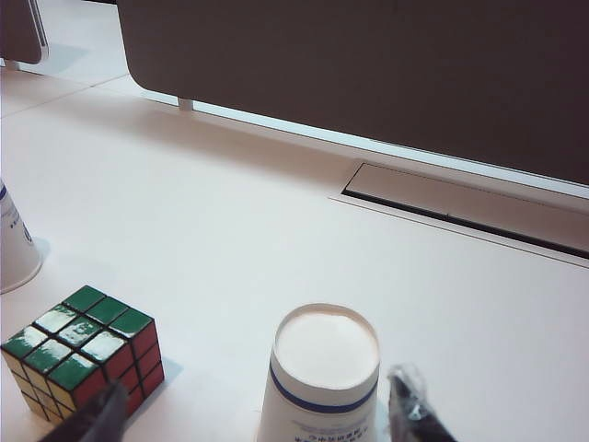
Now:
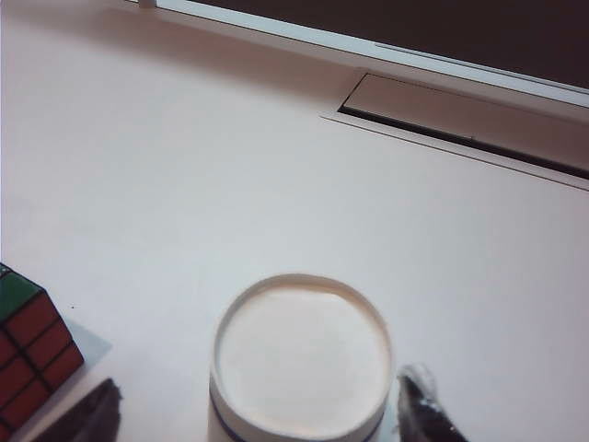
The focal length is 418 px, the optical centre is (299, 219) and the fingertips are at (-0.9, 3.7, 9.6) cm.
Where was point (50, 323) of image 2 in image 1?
[152, 344]
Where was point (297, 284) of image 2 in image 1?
[321, 310]
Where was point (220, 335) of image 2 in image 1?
[277, 337]
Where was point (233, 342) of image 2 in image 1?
[285, 342]
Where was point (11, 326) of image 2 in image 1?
[134, 342]
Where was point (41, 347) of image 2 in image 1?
[145, 362]
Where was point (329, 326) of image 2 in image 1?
[342, 334]
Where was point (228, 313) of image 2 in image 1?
[280, 326]
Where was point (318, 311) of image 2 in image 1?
[334, 326]
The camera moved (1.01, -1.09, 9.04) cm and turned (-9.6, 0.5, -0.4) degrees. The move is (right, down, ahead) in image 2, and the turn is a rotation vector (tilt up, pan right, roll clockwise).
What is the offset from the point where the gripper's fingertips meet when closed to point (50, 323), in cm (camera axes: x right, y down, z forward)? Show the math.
Match in image 1: (152, 344)
Lens distortion: small
Corrected for the turn = (152, 344) rotated by (9.6, -0.5, 0.4) degrees = (152, 270)
Shift in x = 152 - 50 = 102 px
Pixels from centre = 152 - 299 = -147 px
Depth = (focal length × move right - pixels from centre × move ahead) / shift = (418 × 1.01 - (-147) × 9.04) / 102 = (422.18 - (-1328.88)) / 102 = 1751.06 / 102 = 17.2 cm
Right of the camera = (x - centre x) × depth / focal length = (50 - 299) × 17.2 / 418 = -10.2 cm
Down from the camera = (y - centre y) × depth / focal length = (323 - 219) × 17.2 / 418 = 4.3 cm
From the fingertips = (right, down, depth) - fingertips = (-10.2, 4.3, 17.2) - (-0.9, 3.7, 9.6) = (-9.3, 0.6, 7.6) cm
Would closing now pinch that exact spot? no
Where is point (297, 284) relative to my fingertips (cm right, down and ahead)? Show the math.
Match in image 1: (321, 310)
Lens distortion: small
Corrected for the turn = (321, 310) rotated by (9.6, -0.5, 0.4) degrees = (317, 239)
Shift in y = 239 - 284 = -45 px
Pixels from centre = 239 - 219 = 20 px
Depth = (focal length × move down - pixels from centre × move ahead) / shift = (418 × (-1.09) - 20 × 9.04) / (-45) = (-455.62 - 180.8) / (-45) = -636.42 / (-45) = 14.1 cm
Right of the camera = (x - centre x) × depth / focal length = (297 - 299) × 14.1 / 418 = -0.1 cm
Down from the camera = (y - centre y) × depth / focal length = (284 - 219) × 14.1 / 418 = 2.2 cm
From the fingertips = (right, down, depth) - fingertips = (-0.1, 2.2, 14.1) - (-0.9, 3.7, 9.6) = (0.8, -1.5, 4.5) cm
Would closing now pinch that exact spot? no
